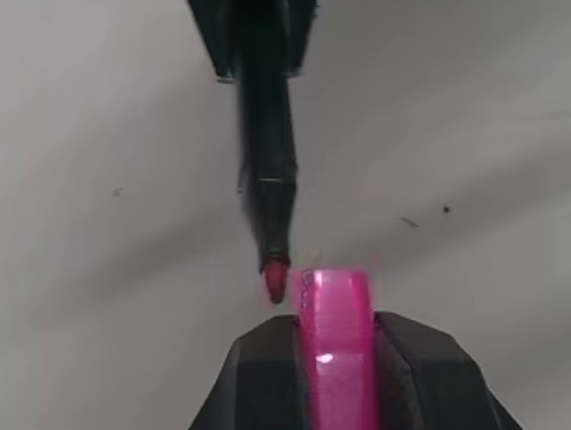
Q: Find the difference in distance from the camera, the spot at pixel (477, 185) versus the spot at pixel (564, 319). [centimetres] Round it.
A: 3cm
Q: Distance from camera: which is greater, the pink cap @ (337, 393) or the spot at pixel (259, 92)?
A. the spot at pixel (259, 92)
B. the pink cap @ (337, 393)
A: A
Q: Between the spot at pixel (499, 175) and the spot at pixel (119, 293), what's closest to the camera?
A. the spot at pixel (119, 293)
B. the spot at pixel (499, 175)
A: B
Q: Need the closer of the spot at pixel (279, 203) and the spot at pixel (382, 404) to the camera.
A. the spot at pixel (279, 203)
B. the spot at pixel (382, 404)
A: B
